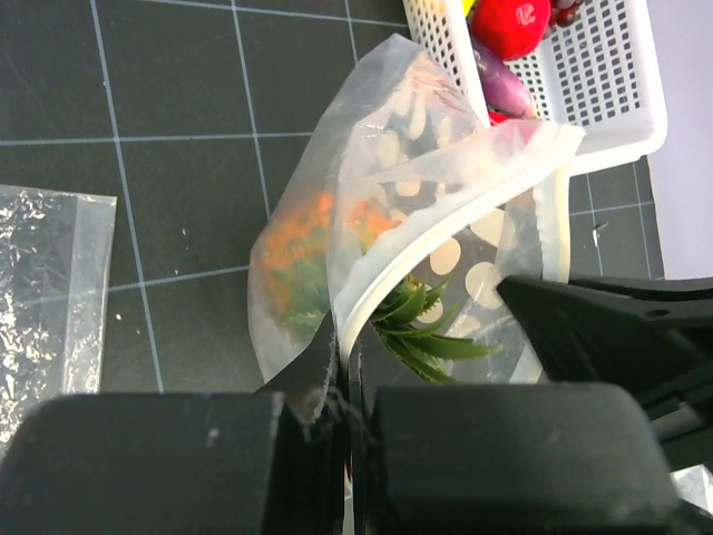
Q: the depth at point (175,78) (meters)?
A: Approx. 0.34 m.
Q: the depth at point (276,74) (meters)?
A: Approx. 0.38 m.
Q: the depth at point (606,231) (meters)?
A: Approx. 0.57 m.
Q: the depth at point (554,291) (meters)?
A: Approx. 0.20 m.
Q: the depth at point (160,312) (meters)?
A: Approx. 0.32 m.
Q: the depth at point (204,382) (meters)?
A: Approx. 0.34 m.
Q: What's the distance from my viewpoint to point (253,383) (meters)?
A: Approx. 0.35 m.
